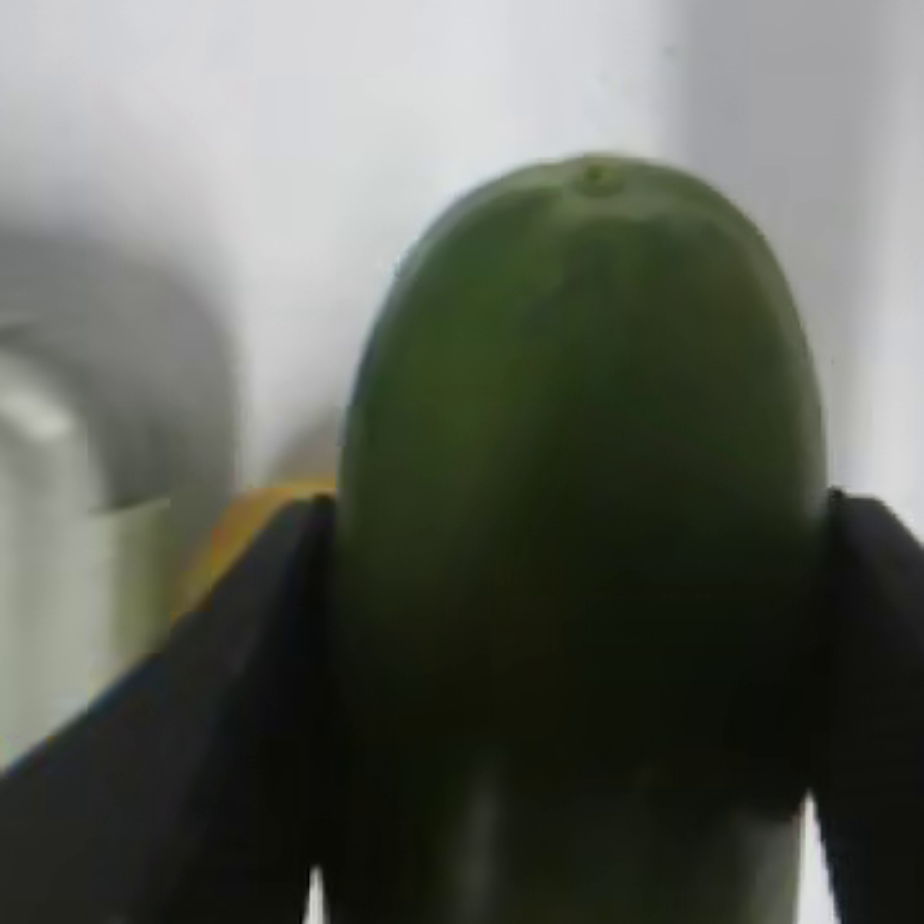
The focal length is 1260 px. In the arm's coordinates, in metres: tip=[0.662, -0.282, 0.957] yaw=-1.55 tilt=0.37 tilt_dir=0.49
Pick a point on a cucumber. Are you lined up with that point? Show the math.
Cucumber: pixel (582, 414)
Going straight down, the gripper lands at: (577, 583)
Gap right in the picture ~ 0.004 m
Gap up in the picture ~ 0.022 m
Picture right, in the arm's axes = (cos(yaw), sin(yaw)) = (cos(-1.55), sin(-1.55)) = (0.021, -1.000)
Picture up, in the arm's axes = (-sin(yaw), cos(yaw)) = (1.000, 0.021)
Move = gap right * picture right + gap up * picture up = 0.004 * (0.021, -1.000) + 0.022 * (1.000, 0.021) = (0.022, -0.004) m
Goal = tip + move = (0.662, -0.282) + (0.022, -0.004) = (0.684, -0.286) m
Distance to move = sqrt(0.022**2 + (-0.004)**2) = 0.022 m
Lined up (within 0.02 m)? 0.022 >= 0.02, so no
